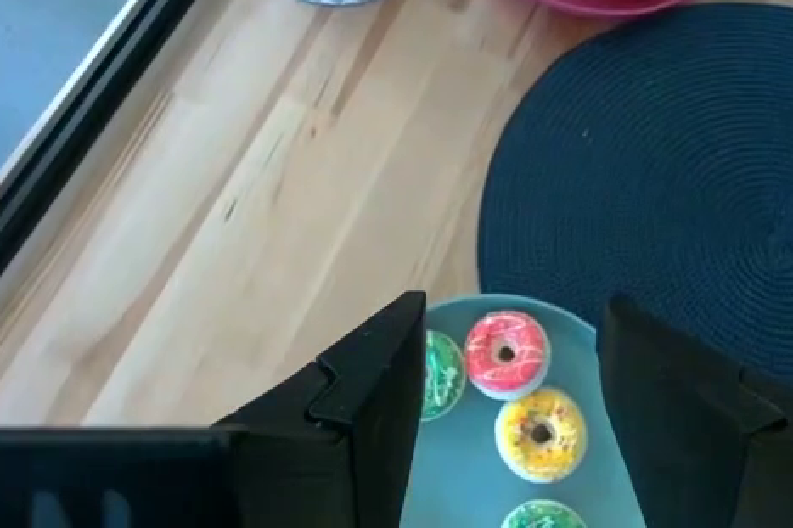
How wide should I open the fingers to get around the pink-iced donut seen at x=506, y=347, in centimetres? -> 4.8 centimetres
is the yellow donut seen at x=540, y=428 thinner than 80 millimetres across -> Yes
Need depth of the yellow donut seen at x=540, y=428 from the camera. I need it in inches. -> 12.2 inches
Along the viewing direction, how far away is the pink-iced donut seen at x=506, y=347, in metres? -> 0.313 metres
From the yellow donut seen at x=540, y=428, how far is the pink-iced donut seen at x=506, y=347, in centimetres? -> 5.0 centimetres
